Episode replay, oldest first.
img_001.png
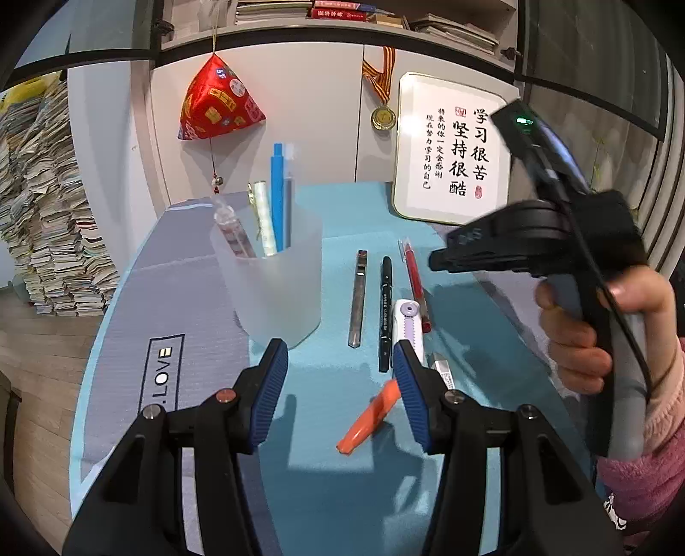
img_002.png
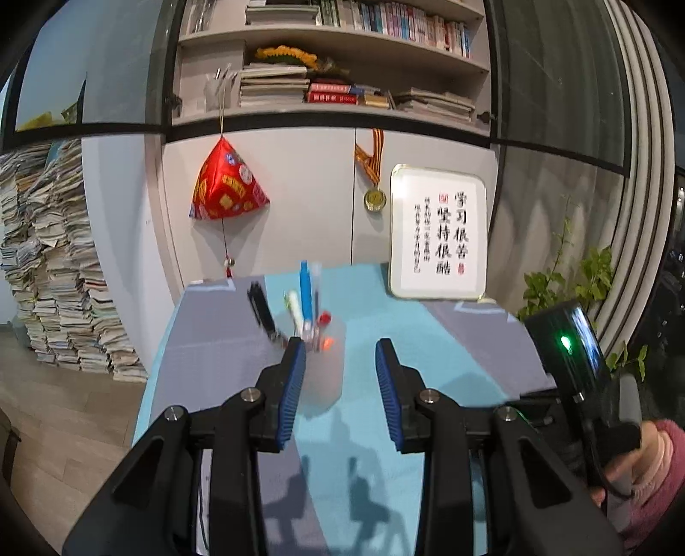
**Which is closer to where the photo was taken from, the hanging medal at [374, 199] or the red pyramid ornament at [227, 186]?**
red pyramid ornament

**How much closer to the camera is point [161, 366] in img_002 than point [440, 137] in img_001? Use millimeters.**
57

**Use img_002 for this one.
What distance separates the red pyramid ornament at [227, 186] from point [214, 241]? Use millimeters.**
230

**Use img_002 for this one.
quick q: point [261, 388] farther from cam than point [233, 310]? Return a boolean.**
false

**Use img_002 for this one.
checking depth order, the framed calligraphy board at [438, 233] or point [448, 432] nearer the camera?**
point [448, 432]

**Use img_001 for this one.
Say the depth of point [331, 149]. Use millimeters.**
604

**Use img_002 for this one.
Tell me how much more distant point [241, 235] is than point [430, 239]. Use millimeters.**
221

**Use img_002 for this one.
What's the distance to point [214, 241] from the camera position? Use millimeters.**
653

